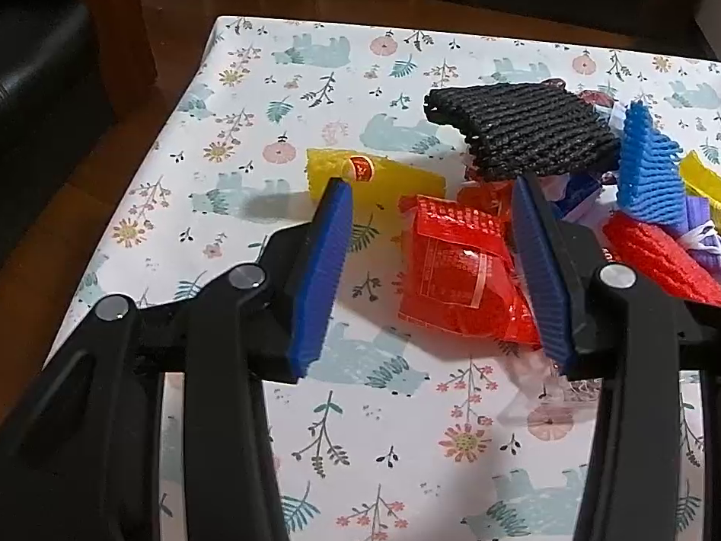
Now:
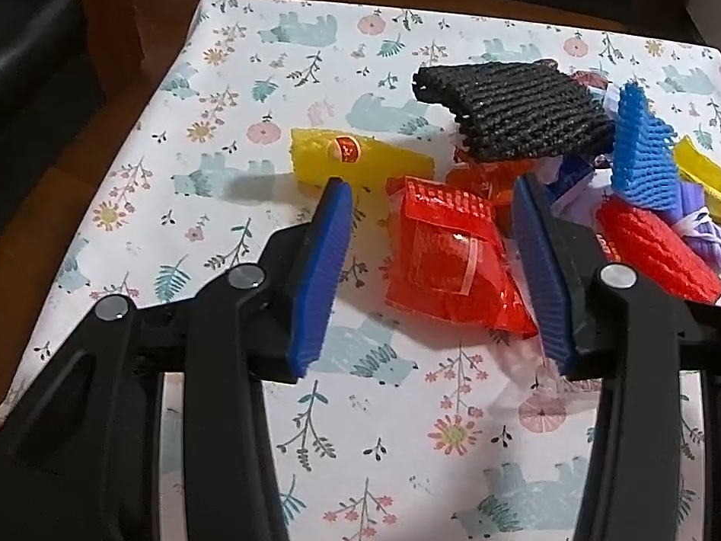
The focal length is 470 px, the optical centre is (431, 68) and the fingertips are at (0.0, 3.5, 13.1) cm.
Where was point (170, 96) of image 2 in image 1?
[187, 117]
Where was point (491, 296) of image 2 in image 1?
[500, 309]
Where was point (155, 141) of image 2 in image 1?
[173, 160]
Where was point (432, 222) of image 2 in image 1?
[443, 238]
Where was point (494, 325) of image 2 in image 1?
[503, 337]
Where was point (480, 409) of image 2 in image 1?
[489, 418]
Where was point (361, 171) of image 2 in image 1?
[374, 189]
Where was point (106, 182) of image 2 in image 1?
[125, 200]
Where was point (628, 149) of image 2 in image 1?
[633, 166]
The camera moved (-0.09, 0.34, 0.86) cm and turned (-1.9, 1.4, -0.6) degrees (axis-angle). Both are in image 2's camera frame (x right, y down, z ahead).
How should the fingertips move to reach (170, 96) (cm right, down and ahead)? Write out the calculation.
In image 1: (187, 117)
Lens distortion: too large to triangulate
Depth ~ 30.3 cm
Right of the camera ~ -19.0 cm
Down from the camera ~ 2.1 cm
Offset = (right, down, depth) - fingertips = (-19.0, 2.1, 30.3) - (0.0, 3.5, 13.1) = (-19.0, -1.4, 17.2) cm
Between the fingers? no
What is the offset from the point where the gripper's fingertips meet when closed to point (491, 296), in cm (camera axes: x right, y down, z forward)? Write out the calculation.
In image 1: (500, 309)
Lens distortion: too large to triangulate
Depth ~ 18.9 cm
Right of the camera ~ 2.6 cm
Down from the camera ~ 10.1 cm
Offset = (right, down, depth) - fingertips = (2.6, 10.1, 18.9) - (0.0, 3.5, 13.1) = (2.6, 6.6, 5.8) cm
Between the fingers? no
